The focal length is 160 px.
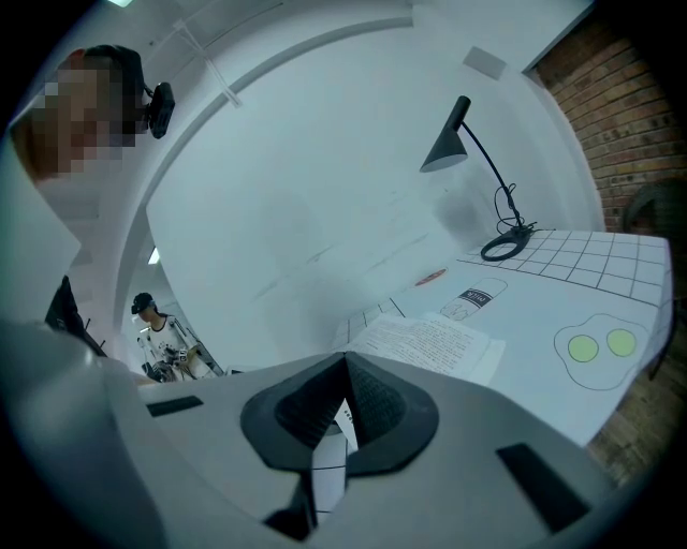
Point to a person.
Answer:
(162, 338)

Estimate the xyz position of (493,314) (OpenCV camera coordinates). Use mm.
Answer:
(292, 84, 250)

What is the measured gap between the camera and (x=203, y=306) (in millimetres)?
752

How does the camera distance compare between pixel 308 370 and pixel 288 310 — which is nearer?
pixel 308 370

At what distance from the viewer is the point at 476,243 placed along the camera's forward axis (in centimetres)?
56.6

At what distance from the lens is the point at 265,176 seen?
60.2 cm

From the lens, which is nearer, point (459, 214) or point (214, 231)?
point (459, 214)

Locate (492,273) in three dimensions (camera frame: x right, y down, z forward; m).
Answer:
(0.401, 0.004, 0.355)

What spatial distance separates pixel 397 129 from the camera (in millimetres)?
521

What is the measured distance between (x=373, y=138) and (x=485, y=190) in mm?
528

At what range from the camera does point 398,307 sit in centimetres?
51.6

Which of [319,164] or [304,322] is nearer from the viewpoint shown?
[319,164]

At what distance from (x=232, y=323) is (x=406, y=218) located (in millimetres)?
984

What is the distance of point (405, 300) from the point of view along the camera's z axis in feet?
1.743

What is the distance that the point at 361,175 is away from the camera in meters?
0.572

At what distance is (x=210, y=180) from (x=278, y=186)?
0.429 metres

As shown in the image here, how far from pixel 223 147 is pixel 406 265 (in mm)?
1064

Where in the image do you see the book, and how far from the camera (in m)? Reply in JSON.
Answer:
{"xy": [429, 342], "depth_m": 0.298}

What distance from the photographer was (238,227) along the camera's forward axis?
65.2 centimetres
